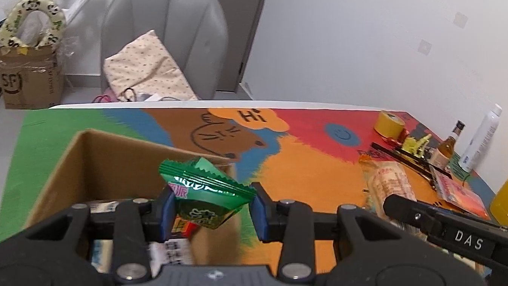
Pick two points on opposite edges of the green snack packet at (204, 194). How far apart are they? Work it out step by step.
Real size ≈ 4.4 cm
Endpoints: (159, 167), (235, 214)
Apparent size = sqrt((235 - 159)^2 + (214 - 167)^2) = 89 px
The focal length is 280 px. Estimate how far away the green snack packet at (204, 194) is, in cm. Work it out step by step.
Distance = focal length * real size / apparent size = 280 * 4.4 / 89 = 13.8 cm
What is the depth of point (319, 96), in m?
1.465
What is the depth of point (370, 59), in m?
1.128
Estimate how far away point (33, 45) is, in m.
1.330
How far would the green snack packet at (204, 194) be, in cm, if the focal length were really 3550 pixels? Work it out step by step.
Distance = focal length * real size / apparent size = 3550 * 4.4 / 89 = 175.5 cm
